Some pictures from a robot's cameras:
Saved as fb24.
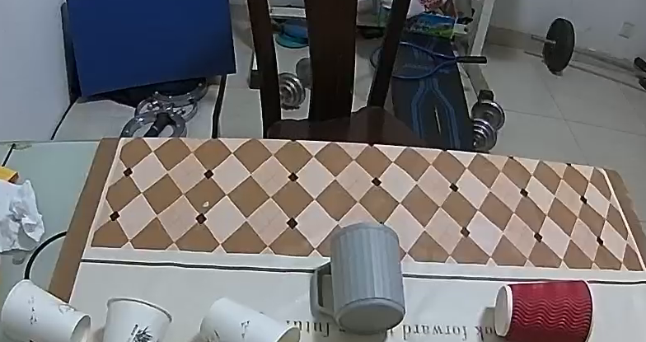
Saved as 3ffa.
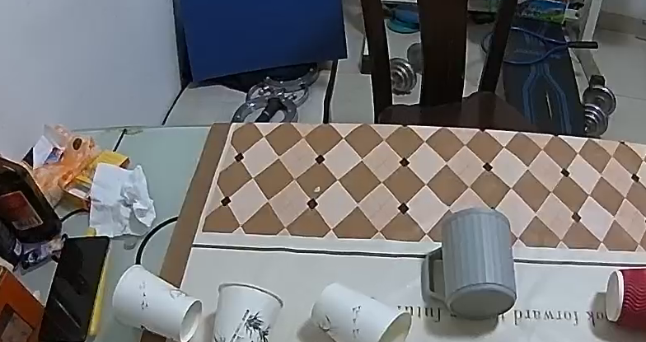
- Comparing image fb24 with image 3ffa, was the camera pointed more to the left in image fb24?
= no
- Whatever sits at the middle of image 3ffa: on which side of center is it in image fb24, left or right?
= left
